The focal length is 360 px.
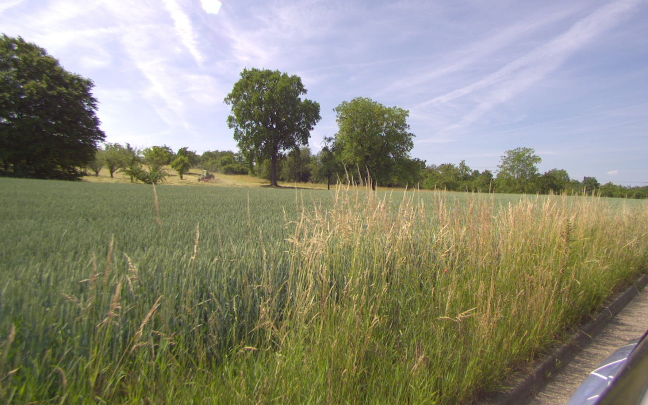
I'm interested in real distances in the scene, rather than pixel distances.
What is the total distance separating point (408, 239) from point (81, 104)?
37.7 metres

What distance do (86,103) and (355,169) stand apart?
35522 millimetres

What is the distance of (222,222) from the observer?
620 cm

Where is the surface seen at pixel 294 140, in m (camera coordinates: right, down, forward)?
(-5.61, -11.57, 69.77)

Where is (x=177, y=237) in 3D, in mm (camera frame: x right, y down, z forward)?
(-1778, 414, 4345)

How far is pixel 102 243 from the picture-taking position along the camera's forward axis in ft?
12.2

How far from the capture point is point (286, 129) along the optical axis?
2550 inches

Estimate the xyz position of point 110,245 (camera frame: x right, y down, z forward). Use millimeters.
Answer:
(-2199, 431, 3676)

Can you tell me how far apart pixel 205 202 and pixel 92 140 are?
31595mm

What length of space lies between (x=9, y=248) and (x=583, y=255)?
6.93m

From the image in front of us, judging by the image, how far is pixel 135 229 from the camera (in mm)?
4976

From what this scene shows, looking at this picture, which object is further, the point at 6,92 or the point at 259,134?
the point at 259,134

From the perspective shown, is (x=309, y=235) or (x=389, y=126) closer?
(x=309, y=235)

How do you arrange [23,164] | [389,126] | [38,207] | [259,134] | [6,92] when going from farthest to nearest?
1. [259,134]
2. [389,126]
3. [23,164]
4. [6,92]
5. [38,207]

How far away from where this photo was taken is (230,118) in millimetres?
62459

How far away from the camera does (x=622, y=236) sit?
6.95 metres

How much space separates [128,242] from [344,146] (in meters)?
55.6

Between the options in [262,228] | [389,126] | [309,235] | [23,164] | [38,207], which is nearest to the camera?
[309,235]

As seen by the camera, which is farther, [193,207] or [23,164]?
[23,164]

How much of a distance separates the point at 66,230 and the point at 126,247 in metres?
1.26

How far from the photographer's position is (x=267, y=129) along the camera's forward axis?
5765cm

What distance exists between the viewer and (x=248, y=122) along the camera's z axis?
2641 inches

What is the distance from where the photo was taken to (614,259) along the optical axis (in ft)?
18.6
